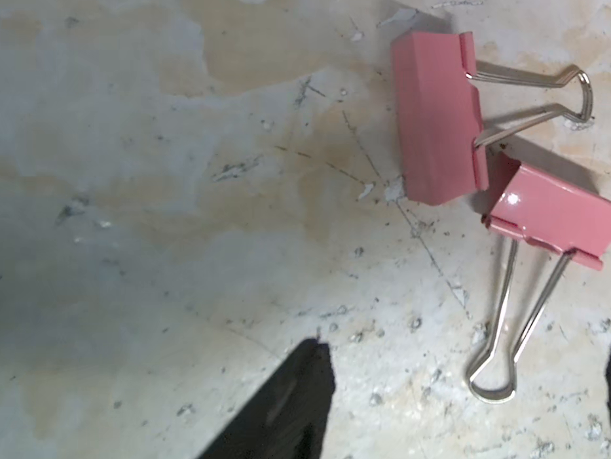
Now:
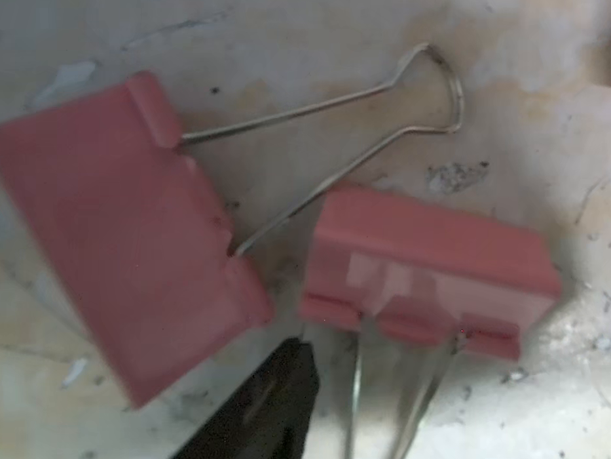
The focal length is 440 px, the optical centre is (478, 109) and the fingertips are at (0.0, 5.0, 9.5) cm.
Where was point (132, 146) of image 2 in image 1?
[455, 70]
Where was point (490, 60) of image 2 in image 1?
[601, 61]
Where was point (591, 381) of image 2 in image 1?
out of view
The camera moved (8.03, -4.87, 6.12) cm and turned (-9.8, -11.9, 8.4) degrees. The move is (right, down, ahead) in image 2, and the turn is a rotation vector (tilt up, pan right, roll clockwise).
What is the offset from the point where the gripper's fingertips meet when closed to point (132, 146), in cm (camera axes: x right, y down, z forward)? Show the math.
In image 1: (455, 70)
Lens distortion: small
Corrected for the turn = (455, 70) rotated by (9.8, 11.9, -8.4) degrees = (536, -11)
Disparity in x = 536 − 132 = 404 px
Pixels from centre = 536 − 478 = 58 px
Depth = (focal length × move right − pixels from centre × move ahead) / disparity = (440 × 8.03 − 58 × 6.12) / 404 = (3533.2 − 354.96) / 404 = 3178.24 / 404 = 7.9 cm
Right of the camera = (x − centre x) × depth / focal length = (132 − 478) × 7.9 / 440 = -6.2 cm
Down from the camera = (y − centre y) × depth / focal length = (146 − 109) × 7.9 / 440 = 0.7 cm
Offset = (right, down, depth) − fingertips = (-6.2, 0.7, 7.9) − (0.0, 5.0, 9.5) = (-6.2, -4.3, -1.6) cm
Between the fingers? no
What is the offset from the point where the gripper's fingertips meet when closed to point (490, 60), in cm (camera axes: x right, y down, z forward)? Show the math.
In image 1: (601, 61)
Lens distortion: small
Corrected for the turn = (601, 61) rotated by (9.8, 11.9, -8.4) degrees = (699, -52)
Disparity in x = 699 − 490 = 209 px
Pixels from centre = 699 − 478 = 221 px
Depth = (focal length × move right − pixels from centre × move ahead) / disparity = (440 × 8.03 − 221 × 6.12) / 209 = (3533.2 − 1352.52) / 209 = 2180.68 / 209 = 10.4 cm
Right of the camera = (x − centre x) × depth / focal length = (490 − 478) × 10.4 / 440 = 0.3 cm
Down from the camera = (y − centre y) × depth / focal length = (60 − 109) × 10.4 / 440 = -1.2 cm
Offset = (right, down, depth) − fingertips = (0.3, -1.2, 10.4) − (0.0, 5.0, 9.5) = (0.3, -6.2, 0.9) cm
Between the fingers? no
